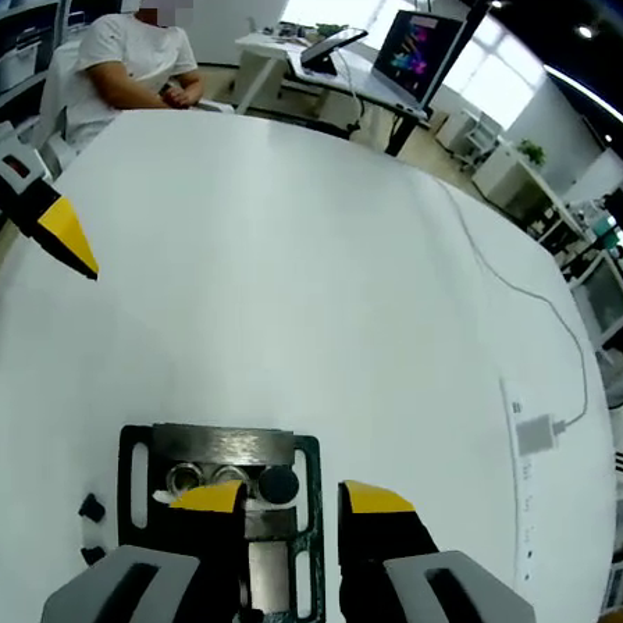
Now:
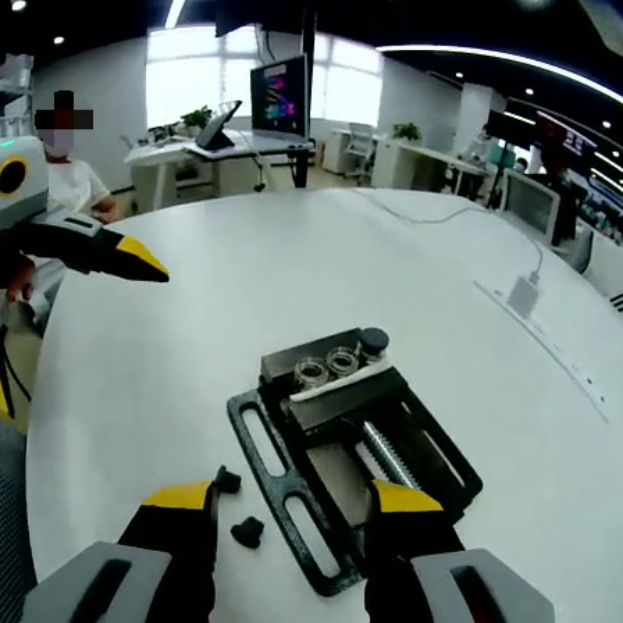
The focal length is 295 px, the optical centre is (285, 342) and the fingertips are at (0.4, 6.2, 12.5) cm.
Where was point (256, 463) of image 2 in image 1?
[123, 505]
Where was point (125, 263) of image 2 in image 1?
[49, 240]
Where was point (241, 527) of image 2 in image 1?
[88, 550]
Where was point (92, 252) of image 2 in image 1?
[20, 211]
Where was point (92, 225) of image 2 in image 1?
[28, 173]
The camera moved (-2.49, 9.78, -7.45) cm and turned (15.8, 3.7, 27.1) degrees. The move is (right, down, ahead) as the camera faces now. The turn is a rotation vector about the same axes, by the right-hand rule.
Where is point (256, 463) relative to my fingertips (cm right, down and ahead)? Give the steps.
In image 1: (123, 505)
Lens distortion: too large to triangulate
Depth ≈ 17.4 cm
Right of the camera ≈ -1.8 cm
Down from the camera ≈ 7.6 cm
From the fingertips = (right, down, depth) - fingertips = (-1.8, 7.6, 17.4) - (0.4, 6.2, 12.5) = (-2.2, 1.4, 4.9) cm
Between the fingers? no
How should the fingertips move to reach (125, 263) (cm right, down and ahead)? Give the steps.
In image 1: (49, 240)
Lens distortion: too large to triangulate
Depth ≈ 18.9 cm
Right of the camera ≈ -11.7 cm
Down from the camera ≈ -5.8 cm
From the fingertips = (right, down, depth) - fingertips = (-11.7, -5.8, 18.9) - (0.4, 6.2, 12.5) = (-12.1, -12.0, 6.4) cm
Between the fingers? no
